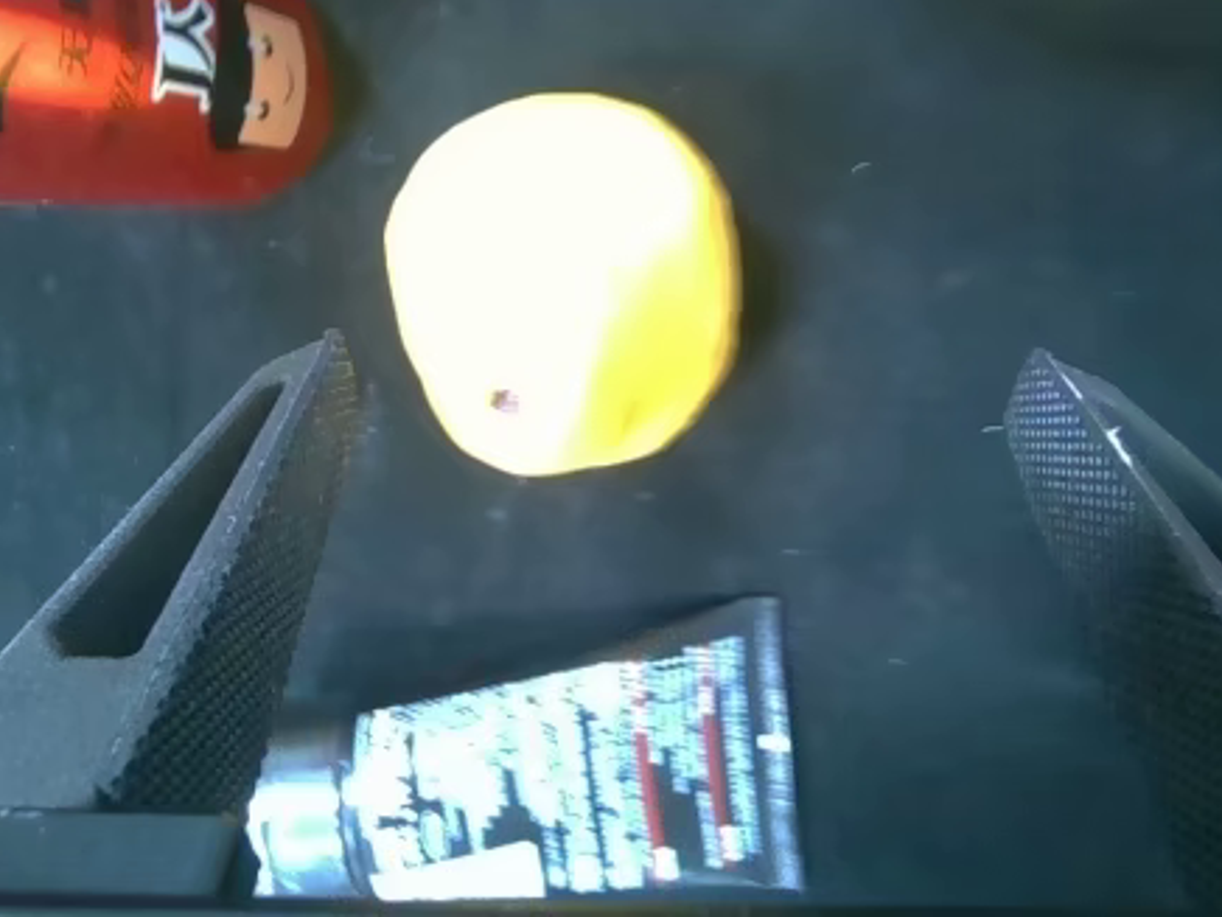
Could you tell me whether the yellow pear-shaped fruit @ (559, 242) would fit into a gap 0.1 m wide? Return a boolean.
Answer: True
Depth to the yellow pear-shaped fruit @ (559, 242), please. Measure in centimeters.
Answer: 14.2 cm.
